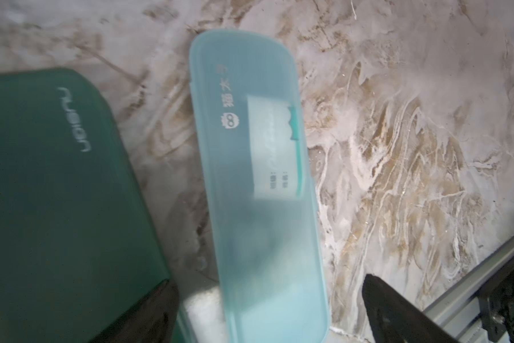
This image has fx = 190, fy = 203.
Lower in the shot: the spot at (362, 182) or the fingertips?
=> The fingertips.
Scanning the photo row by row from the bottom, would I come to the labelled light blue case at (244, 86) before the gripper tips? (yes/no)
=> No.
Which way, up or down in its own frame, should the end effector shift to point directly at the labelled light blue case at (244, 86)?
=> Up.
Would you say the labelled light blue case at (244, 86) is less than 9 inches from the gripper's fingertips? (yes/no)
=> Yes.
